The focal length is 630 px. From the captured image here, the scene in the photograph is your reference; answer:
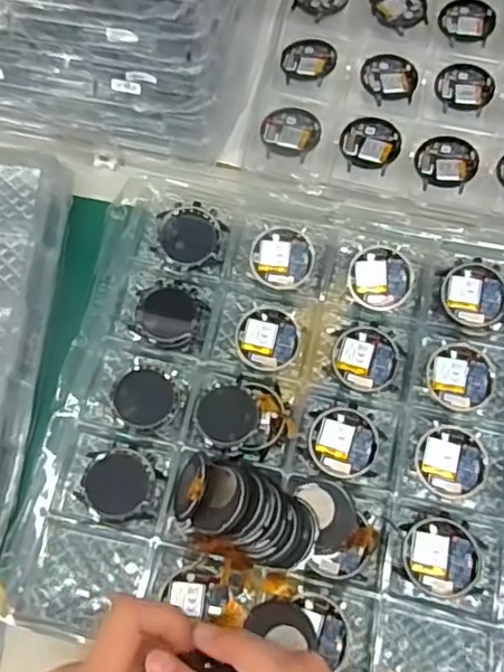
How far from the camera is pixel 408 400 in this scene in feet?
1.391

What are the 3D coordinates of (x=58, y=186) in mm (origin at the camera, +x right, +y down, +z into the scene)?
(-149, -116, 478)

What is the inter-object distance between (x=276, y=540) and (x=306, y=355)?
4.92 inches

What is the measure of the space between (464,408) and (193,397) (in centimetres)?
17.7

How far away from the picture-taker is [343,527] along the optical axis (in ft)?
1.272

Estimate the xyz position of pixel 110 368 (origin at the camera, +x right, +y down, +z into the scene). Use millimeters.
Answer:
(-97, 22, 428)

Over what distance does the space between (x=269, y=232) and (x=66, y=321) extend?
0.164 m

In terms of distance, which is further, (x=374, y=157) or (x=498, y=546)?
(x=374, y=157)

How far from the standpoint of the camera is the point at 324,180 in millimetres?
457

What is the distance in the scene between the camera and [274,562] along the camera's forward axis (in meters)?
0.369

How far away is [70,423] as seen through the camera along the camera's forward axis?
0.402m

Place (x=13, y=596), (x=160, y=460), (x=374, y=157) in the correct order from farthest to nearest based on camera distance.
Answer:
(x=374, y=157) > (x=160, y=460) > (x=13, y=596)

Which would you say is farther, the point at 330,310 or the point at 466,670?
the point at 330,310

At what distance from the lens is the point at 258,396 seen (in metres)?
0.417

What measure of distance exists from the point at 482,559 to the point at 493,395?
0.340ft

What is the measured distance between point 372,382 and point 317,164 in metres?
0.164

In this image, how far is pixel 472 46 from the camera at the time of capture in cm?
50.3

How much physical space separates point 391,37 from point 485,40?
0.247 ft

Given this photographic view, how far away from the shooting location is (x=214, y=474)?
38.6 centimetres

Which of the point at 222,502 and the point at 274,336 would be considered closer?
the point at 222,502

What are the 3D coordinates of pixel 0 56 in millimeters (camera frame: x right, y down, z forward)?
(-168, -186, 410)

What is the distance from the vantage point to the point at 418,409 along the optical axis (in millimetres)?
421

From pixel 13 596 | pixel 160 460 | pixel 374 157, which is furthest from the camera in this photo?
pixel 374 157
